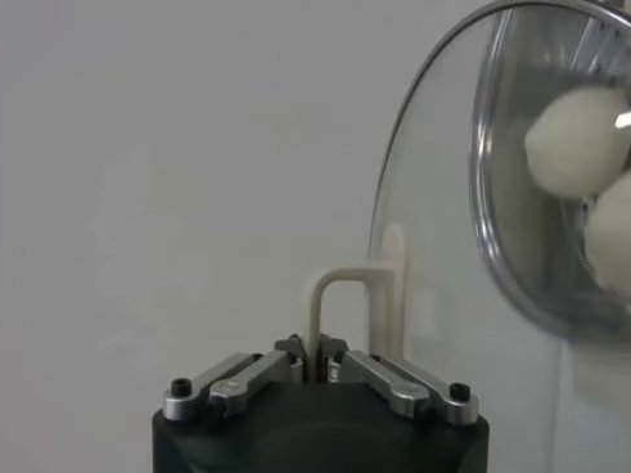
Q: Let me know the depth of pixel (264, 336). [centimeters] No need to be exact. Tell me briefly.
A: The depth of pixel (264, 336) is 54 cm.
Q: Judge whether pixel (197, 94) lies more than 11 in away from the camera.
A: yes
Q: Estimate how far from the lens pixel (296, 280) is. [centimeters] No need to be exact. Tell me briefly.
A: The camera sees pixel (296, 280) at a depth of 54 cm.
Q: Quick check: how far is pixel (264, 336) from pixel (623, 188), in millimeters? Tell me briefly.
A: The distance separating pixel (264, 336) and pixel (623, 188) is roughly 414 mm.
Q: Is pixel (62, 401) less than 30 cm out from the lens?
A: no
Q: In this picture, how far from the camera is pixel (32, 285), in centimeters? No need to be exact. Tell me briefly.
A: The camera sees pixel (32, 285) at a depth of 54 cm.
